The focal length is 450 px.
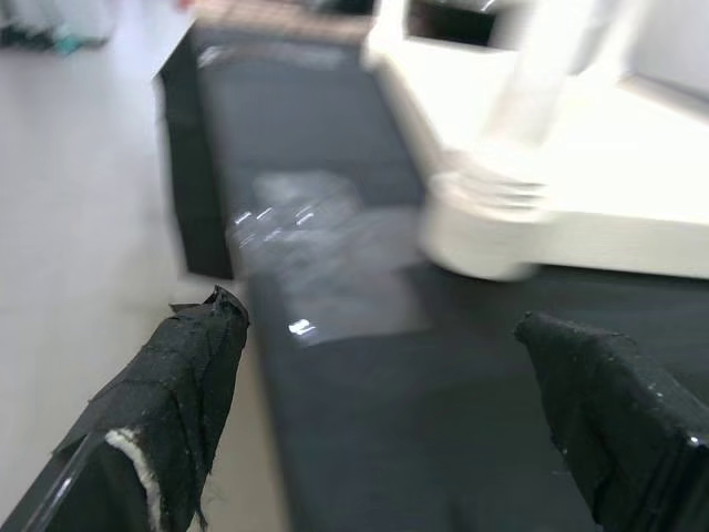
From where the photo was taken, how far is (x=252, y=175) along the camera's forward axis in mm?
334

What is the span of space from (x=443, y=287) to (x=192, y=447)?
20.0 centimetres

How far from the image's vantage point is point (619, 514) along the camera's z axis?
0.232 ft

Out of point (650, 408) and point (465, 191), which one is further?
point (465, 191)

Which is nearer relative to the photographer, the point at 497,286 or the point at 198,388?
the point at 198,388

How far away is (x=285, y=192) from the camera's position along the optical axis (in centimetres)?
32.1

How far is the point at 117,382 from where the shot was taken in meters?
0.068

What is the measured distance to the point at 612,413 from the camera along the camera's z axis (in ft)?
0.235

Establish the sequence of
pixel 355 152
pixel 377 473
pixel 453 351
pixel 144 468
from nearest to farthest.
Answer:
pixel 144 468 < pixel 377 473 < pixel 453 351 < pixel 355 152

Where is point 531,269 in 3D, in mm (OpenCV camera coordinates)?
(108, 2, 281)

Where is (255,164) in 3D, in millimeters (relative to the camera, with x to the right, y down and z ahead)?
(-81, -79, 350)

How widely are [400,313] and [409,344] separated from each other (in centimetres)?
2.1

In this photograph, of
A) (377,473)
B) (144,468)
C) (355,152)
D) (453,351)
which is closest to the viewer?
(144,468)

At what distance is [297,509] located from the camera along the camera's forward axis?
0.518ft

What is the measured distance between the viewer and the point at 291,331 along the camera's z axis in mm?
214

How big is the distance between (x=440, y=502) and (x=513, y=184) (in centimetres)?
16.1

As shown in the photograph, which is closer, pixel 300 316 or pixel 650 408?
pixel 650 408

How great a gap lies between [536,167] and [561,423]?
0.186m

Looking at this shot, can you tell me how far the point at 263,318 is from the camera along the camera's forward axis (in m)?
0.218

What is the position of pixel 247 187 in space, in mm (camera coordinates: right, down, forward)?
(-80, -56, 320)

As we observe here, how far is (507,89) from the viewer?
235 millimetres

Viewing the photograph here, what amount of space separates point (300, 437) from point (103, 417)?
0.127 m

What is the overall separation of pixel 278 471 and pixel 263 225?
0.157 m
